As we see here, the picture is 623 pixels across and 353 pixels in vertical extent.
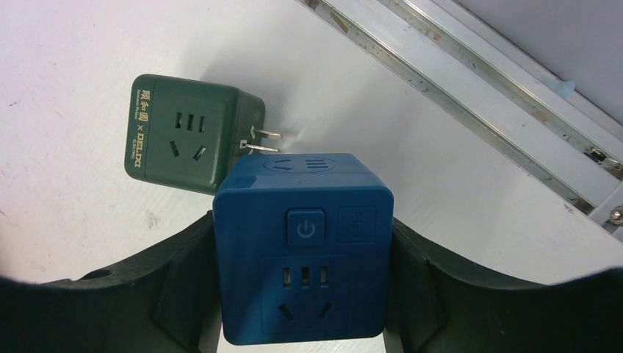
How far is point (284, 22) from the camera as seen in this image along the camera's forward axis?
20.3 cm

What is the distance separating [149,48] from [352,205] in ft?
0.645

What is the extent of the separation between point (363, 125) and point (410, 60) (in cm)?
5.5

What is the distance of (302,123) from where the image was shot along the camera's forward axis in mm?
208

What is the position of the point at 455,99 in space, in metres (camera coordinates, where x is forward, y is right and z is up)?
(0.208, 0.096, 0.050)

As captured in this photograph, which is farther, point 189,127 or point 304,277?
point 189,127

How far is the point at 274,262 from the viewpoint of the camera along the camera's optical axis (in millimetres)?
102

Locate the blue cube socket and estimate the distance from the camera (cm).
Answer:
(301, 243), 10.0 cm

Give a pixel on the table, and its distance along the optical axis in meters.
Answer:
(59, 221), 0.241 meters

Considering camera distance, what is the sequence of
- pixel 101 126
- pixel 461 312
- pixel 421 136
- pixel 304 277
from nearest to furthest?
pixel 461 312, pixel 304 277, pixel 421 136, pixel 101 126

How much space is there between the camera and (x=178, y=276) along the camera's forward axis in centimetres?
8.3

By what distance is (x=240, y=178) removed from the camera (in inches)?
4.34

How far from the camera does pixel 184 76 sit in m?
0.216

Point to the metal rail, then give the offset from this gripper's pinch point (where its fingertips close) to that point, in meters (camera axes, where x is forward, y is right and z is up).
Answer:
(470, 96), offset (0.057, 0.108, 0.070)

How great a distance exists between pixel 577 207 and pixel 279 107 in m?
0.205

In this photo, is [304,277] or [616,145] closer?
[304,277]

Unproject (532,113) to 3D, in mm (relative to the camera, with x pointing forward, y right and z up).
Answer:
(209, 148, 41)

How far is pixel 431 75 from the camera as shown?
20.9 cm

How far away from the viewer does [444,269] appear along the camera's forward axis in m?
0.077

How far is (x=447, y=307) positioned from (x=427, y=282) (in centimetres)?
1.1
